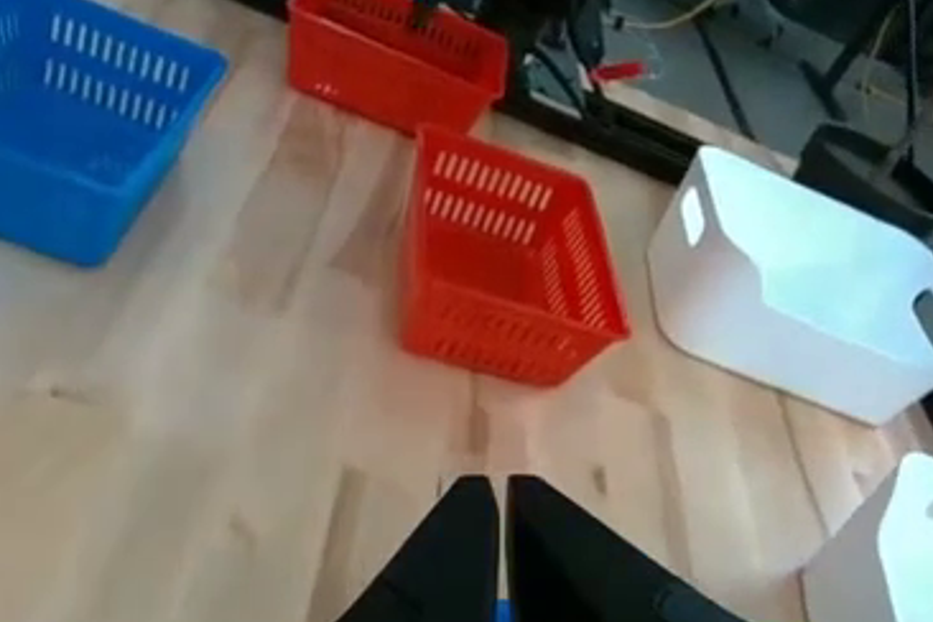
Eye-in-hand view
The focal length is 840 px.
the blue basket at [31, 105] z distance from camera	17.8 inches.
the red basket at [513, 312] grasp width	4.5 inches.
